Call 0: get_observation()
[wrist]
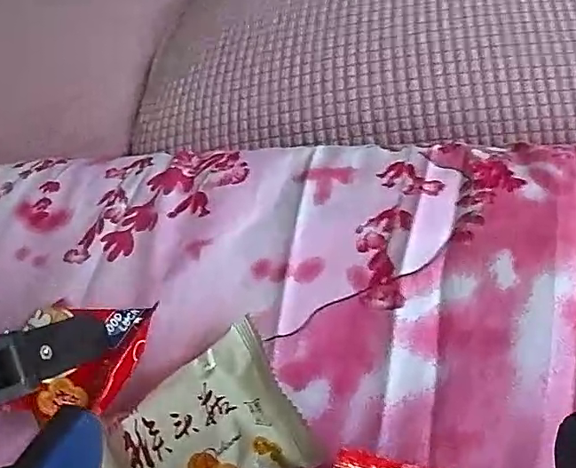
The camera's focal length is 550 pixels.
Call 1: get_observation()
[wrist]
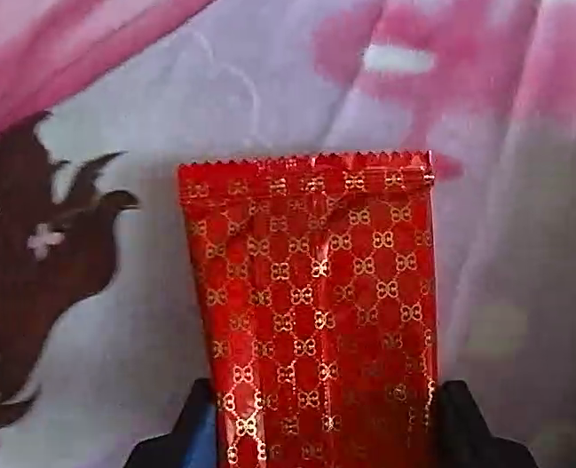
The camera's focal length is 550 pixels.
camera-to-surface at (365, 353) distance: 11.3 cm
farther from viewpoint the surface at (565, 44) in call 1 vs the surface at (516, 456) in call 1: the surface at (565, 44) in call 1
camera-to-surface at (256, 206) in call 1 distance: 11.9 cm
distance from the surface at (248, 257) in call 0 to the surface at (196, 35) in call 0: 21.2 cm
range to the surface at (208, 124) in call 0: 33.6 cm
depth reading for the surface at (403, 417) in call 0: 18.9 cm
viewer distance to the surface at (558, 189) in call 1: 13.8 cm
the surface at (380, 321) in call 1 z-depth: 11.5 cm
